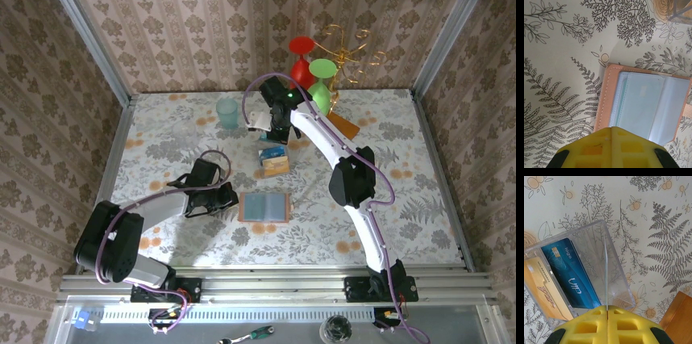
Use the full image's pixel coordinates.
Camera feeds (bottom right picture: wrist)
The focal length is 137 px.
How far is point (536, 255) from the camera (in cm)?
13.9
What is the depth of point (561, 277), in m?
0.150
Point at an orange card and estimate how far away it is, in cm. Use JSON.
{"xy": [541, 288], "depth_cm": 15.4}
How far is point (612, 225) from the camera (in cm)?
19.4
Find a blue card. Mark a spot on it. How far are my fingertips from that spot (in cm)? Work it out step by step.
Where the fingertips would meet: pixel (607, 311), depth ≈ 9.3 cm
Blue card: pixel (571, 274), depth ≈ 14.5 cm
Ahead = object depth - fingertip depth = 14.5 - 9.3 = 5.2 cm
Right of the fingertips ≈ -3.7 cm
Down from the fingertips ≈ -2.0 cm
Total distance = √(ahead² + right² + down²) = √(5.2² + (-3.7)² + (-2.0)²) = 6.7 cm
